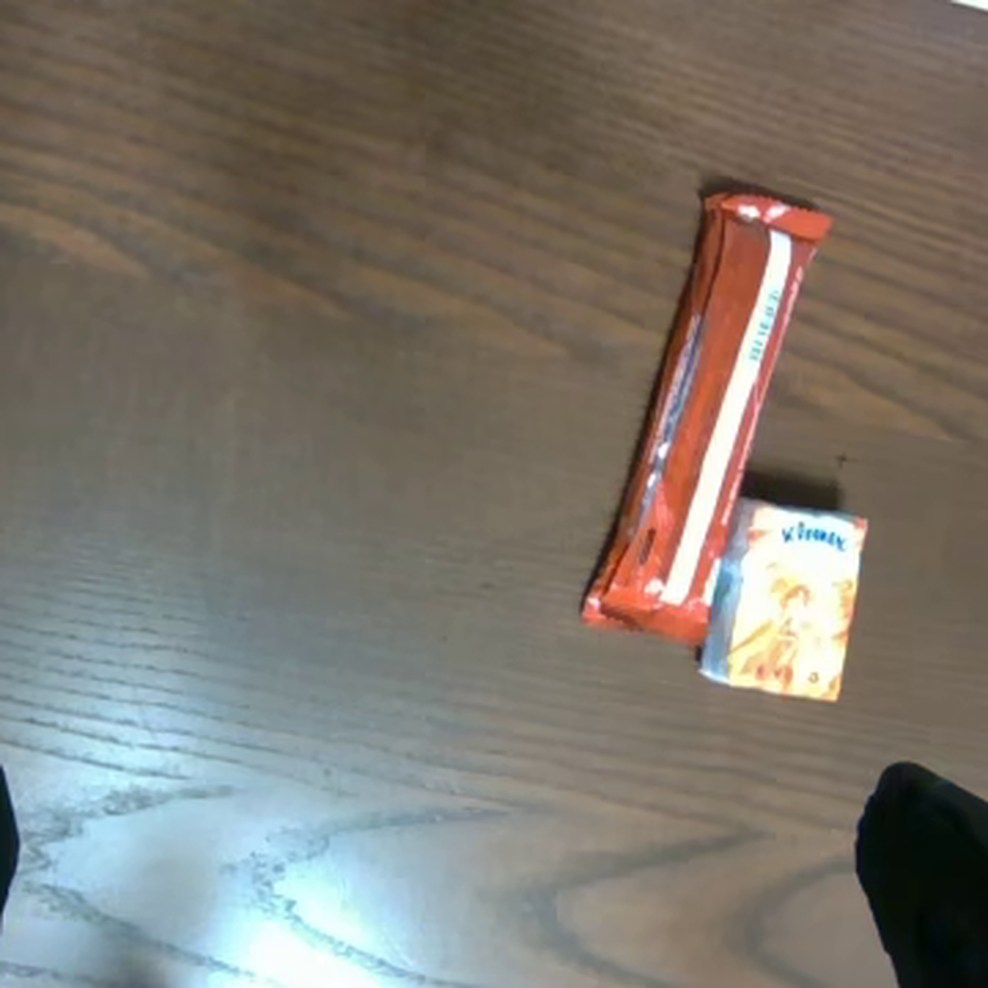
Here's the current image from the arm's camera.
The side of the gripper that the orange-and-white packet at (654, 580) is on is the right.
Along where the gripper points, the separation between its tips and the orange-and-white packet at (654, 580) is 22.8 cm.
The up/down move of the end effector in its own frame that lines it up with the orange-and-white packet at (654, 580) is 11.1 cm down.
